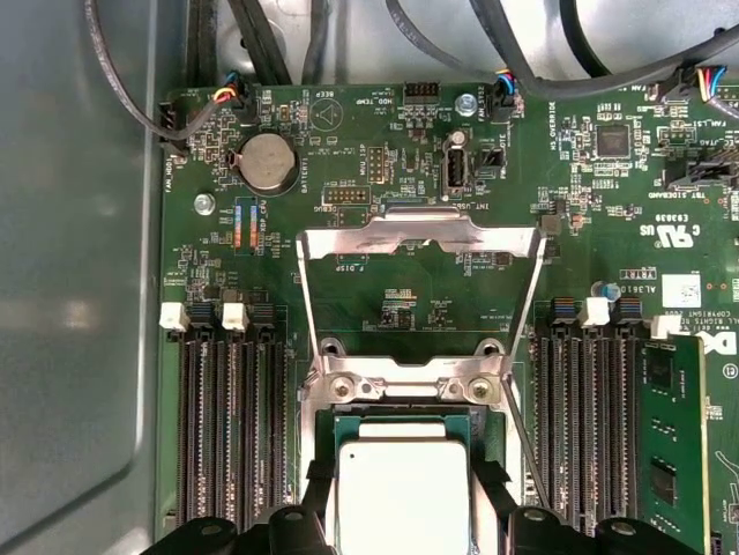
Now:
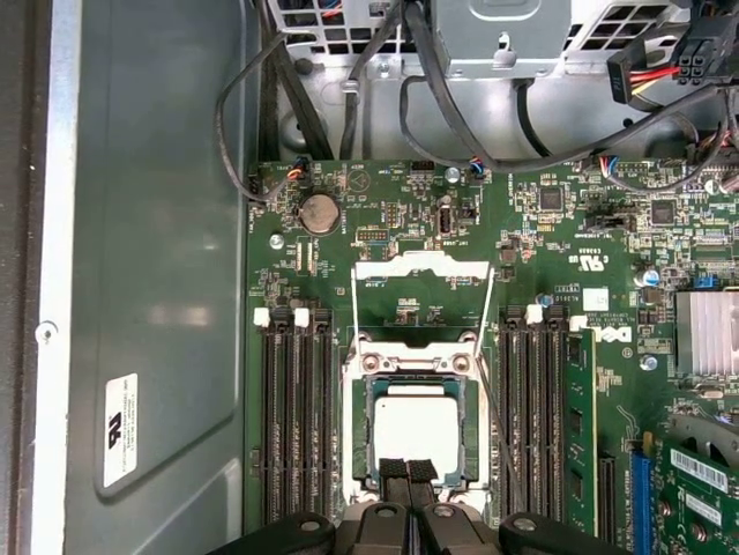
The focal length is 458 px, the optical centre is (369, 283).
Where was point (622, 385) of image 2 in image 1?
[723, 420]
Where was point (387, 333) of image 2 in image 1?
[367, 341]
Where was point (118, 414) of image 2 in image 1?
out of view
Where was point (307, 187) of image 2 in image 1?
[251, 125]
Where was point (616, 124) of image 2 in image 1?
[703, 34]
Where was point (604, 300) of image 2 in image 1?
[694, 291]
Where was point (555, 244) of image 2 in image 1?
[620, 208]
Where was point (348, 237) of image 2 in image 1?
[310, 198]
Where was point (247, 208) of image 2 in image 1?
[162, 155]
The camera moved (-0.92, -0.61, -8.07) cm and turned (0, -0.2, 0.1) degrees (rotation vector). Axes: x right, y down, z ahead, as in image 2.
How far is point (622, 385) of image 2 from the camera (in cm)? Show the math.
Same point in image 1: (723, 420)
Lens distortion: small
Without the rotation = (723, 420) rotated by (0, 0.2, -0.1) degrees = (726, 420)
Parallax in x = 726 − 622 = 104 px
Pixels from centre = 726 − 369 = 357 px
Depth = (focal length × move right − pixels from centre × move ahead) / parallax = (458 × (-0.92) − 357 × (-8.07)) / 104 = (-421.36 − (-2880.99)) / 104 = 2459.63 / 104 = 23.7 cm
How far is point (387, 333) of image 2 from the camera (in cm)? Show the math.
Same point in image 1: (367, 341)
Lens distortion: small
Without the rotation = (367, 341) rotated by (0, 0.2, -0.1) degrees = (369, 341)
Parallax in x = 369 − 387 = -18 px
Pixels from centre = 369 − 369 = 0 px
Depth = (focal length × move right − pixels from centre × move ahead) / parallax = (458 × (-0.92) − 0 × (-8.07)) / (-18) = (-421.36 − 0) / (-18) = -421.36 / (-18) = 23.4 cm
